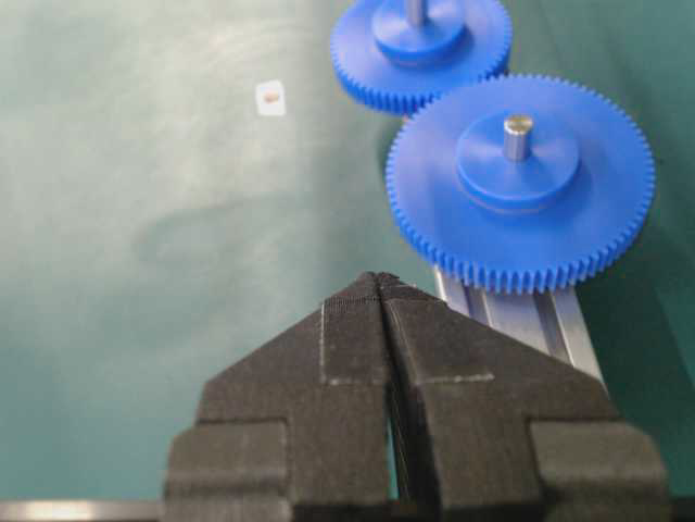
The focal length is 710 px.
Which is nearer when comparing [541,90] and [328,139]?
[541,90]

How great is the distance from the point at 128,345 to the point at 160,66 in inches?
8.85

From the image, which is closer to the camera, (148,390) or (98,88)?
(148,390)

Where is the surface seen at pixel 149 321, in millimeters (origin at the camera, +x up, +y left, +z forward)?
(-28, 109, 397)

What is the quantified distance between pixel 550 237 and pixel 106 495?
9.68 inches

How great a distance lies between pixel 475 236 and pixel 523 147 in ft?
0.151

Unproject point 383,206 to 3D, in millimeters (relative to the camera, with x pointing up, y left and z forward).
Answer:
(38, -24, 411)

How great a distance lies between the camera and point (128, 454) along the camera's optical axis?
0.357 m

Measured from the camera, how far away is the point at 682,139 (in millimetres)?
401

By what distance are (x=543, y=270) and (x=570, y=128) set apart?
3.28 inches

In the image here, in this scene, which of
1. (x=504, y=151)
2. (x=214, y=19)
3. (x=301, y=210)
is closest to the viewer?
(x=504, y=151)

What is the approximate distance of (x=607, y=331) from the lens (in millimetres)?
348

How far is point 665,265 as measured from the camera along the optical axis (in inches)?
14.24

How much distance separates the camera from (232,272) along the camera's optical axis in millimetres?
405

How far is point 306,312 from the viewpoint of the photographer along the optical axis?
383mm

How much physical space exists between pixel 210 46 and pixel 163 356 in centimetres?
24.8

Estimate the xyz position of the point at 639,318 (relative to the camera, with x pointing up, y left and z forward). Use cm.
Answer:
(-2.3, -14.6, 34.9)

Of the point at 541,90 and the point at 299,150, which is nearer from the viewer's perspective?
the point at 541,90

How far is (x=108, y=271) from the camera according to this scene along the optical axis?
1.380ft

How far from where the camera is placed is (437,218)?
0.333 m

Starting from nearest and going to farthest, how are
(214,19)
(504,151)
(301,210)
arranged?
(504,151) < (301,210) < (214,19)

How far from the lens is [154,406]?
36.8 centimetres

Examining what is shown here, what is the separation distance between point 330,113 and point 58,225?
0.188 metres
